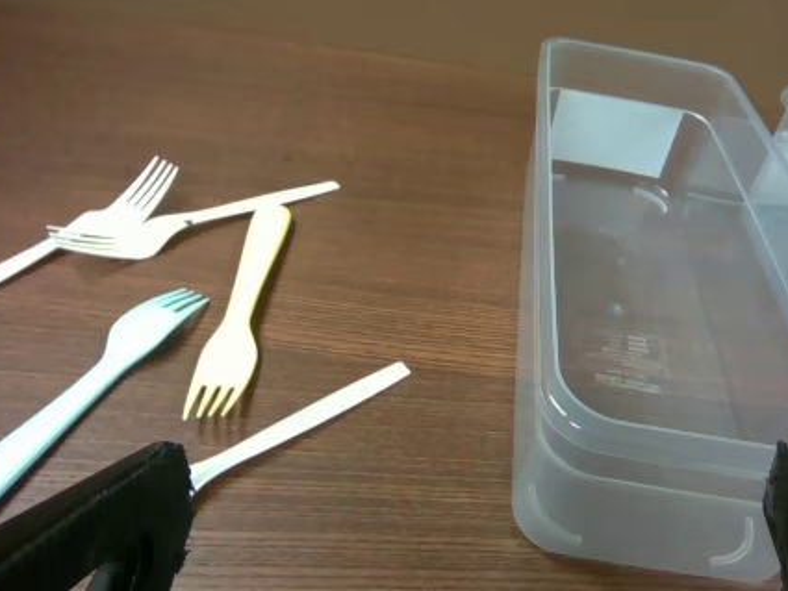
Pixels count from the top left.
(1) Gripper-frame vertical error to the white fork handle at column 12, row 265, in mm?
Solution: down: 68 millimeters
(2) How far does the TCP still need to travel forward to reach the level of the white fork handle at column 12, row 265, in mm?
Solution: about 206 millimeters
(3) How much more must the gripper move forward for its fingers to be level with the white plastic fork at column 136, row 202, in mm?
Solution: about 265 millimeters
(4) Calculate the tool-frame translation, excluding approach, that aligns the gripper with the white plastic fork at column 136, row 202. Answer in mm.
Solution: left: 206 millimeters, down: 55 millimeters
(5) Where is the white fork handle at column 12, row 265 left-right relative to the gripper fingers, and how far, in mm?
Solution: left: 244 millimeters
